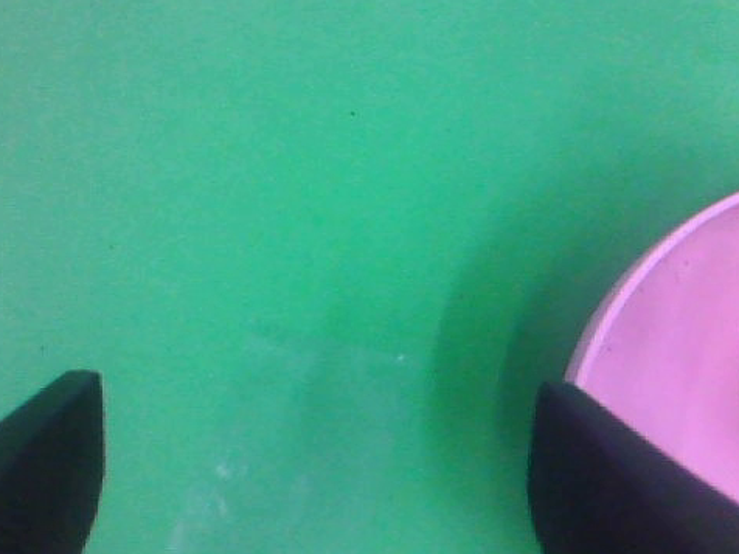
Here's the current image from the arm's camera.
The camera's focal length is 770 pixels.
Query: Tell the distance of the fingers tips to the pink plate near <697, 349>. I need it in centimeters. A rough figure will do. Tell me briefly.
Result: About 20 cm.
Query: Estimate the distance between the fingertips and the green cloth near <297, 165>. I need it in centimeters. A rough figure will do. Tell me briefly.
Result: Around 16 cm, I'd say.
